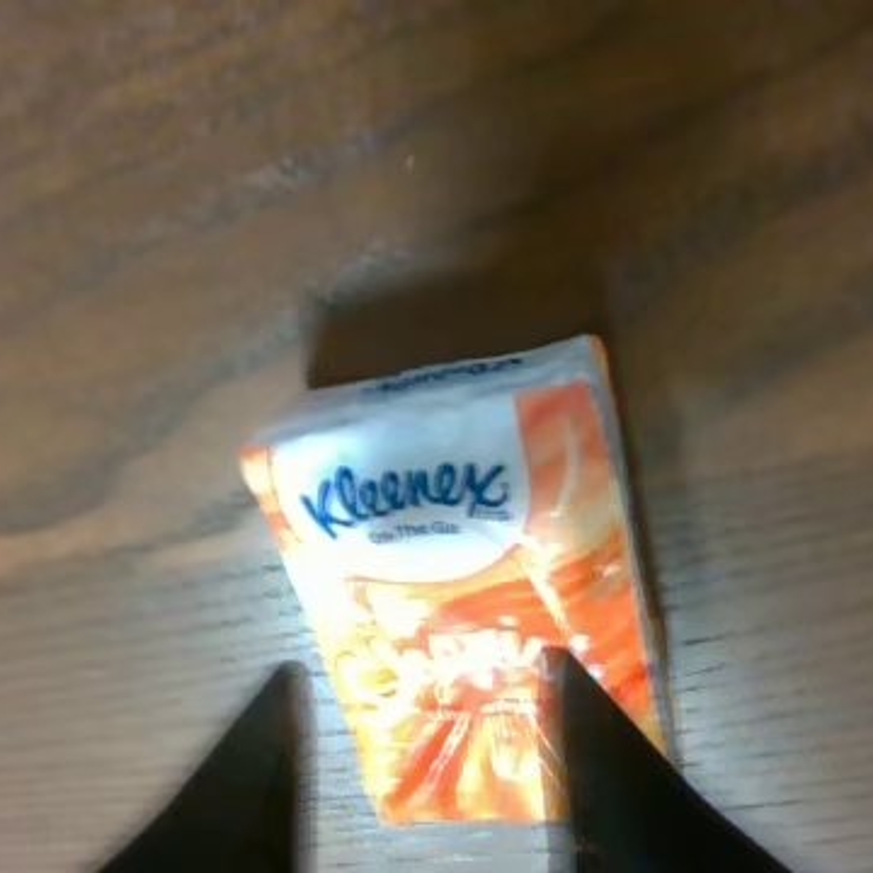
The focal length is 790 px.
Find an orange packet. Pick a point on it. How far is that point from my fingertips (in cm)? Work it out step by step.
Where the fingertips would meet: at (406, 722), depth ≈ 9.5 cm
Orange packet: at (432, 476), depth ≈ 10.7 cm
Ahead = object depth - fingertip depth = 10.7 - 9.5 = 1.2 cm
Right of the fingertips ≈ 0.4 cm
Down from the fingertips ≈ -2.9 cm
Straight-line distance = √(ahead² + right² + down²) = √(1.2² + 0.4² + (-2.9)²) = 3.2 cm
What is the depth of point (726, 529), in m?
0.133
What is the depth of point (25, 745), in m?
0.185
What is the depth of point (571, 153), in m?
0.117
